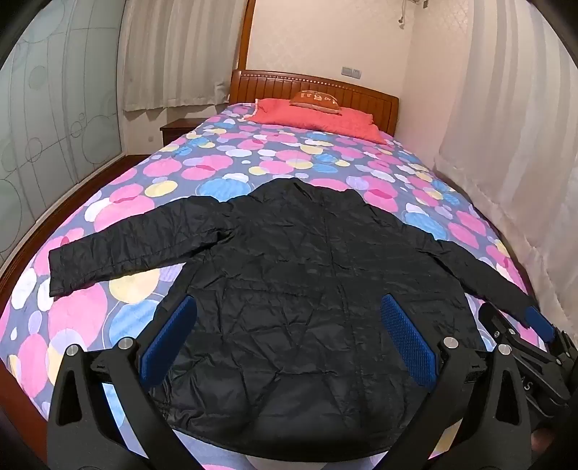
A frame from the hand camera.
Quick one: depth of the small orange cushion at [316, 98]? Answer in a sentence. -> From the look of it, the small orange cushion at [316, 98] is 131.7 cm from the camera.
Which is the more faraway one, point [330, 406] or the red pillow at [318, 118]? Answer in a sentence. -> Out of point [330, 406] and the red pillow at [318, 118], the one further from the camera is the red pillow at [318, 118].
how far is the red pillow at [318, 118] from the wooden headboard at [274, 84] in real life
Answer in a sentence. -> Taking depth into account, the wooden headboard at [274, 84] and the red pillow at [318, 118] are 60.3 cm apart.
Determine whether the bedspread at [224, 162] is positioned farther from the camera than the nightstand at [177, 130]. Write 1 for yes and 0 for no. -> 0
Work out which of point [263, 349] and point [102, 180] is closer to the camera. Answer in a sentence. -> In the comparison between point [263, 349] and point [102, 180], the closer to the camera is point [263, 349].
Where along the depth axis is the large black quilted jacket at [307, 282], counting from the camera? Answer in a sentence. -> Along the camera's viewing axis, the large black quilted jacket at [307, 282] is 33.1 cm out.
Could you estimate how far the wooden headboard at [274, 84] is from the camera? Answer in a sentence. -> The wooden headboard at [274, 84] lies at roughly 153.6 cm from the camera.
